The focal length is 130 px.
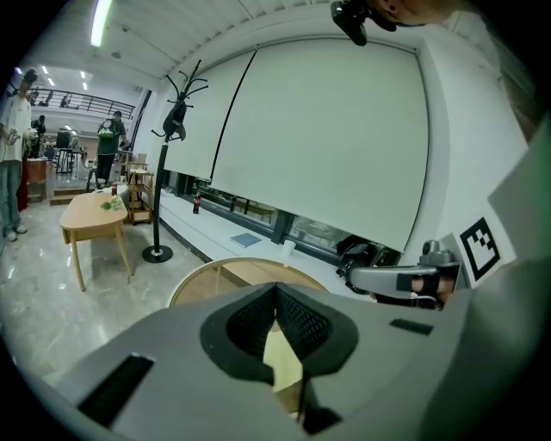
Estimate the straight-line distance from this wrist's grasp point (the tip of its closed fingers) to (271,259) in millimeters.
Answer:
746

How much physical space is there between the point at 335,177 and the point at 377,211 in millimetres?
353

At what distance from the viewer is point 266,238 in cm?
112.1

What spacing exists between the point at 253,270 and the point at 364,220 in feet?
2.412

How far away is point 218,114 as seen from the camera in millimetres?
1156

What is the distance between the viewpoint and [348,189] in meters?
0.763

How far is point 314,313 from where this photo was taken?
0.061 m

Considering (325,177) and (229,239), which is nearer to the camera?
(325,177)

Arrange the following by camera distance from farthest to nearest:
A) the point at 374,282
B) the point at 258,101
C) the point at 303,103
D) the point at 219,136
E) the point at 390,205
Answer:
the point at 219,136 > the point at 258,101 > the point at 303,103 > the point at 390,205 > the point at 374,282

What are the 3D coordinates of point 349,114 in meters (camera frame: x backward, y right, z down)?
(-0.688, 0.521, -0.743)

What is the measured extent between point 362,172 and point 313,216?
433mm

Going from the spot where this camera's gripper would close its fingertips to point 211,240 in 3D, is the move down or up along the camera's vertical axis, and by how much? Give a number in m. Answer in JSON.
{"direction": "down", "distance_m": 0.125}

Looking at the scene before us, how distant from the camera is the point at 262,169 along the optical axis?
3.274ft

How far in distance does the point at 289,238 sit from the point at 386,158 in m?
0.957

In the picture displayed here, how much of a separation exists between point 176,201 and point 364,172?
6.949 feet

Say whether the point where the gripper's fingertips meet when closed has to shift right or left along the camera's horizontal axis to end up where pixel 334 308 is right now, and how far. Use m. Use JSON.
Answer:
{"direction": "right", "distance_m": 0.025}

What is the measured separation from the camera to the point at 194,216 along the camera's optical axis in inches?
47.22

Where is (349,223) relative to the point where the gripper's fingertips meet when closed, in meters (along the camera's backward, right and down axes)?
(-0.666, 0.481, -0.030)

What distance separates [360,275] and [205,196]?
2.131 meters

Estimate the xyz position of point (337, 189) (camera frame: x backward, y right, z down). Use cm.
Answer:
(-78.9, 41.3, -20.2)

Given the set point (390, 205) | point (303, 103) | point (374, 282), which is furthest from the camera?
point (303, 103)

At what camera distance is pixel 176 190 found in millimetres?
1704

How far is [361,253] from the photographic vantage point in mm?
740

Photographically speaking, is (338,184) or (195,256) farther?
(195,256)

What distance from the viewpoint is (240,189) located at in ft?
3.614

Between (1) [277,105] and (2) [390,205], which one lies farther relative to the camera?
(1) [277,105]

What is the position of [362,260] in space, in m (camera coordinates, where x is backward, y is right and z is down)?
(-0.697, 0.540, 0.252)
